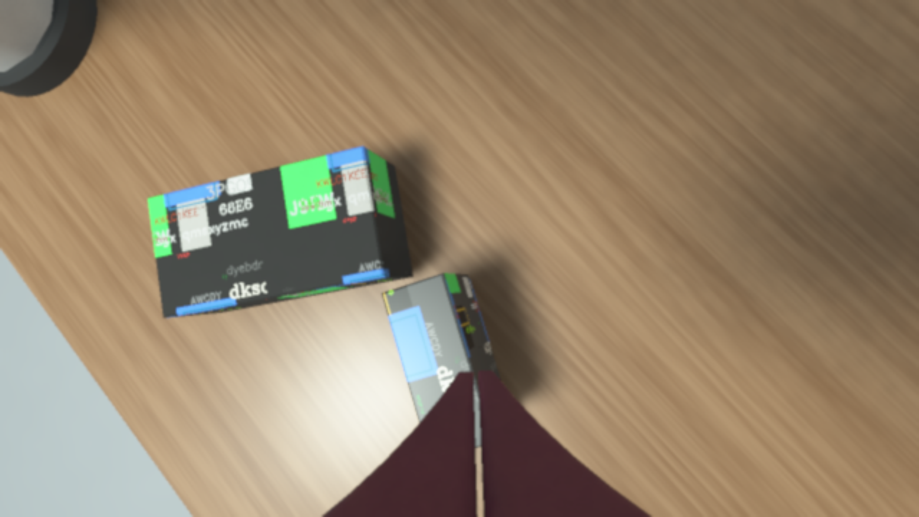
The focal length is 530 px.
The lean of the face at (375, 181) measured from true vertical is 1°.
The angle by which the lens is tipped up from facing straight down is 12°.
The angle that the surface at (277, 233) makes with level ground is 0°.
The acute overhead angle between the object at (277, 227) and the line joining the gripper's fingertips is 8°.
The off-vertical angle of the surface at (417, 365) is 90°.
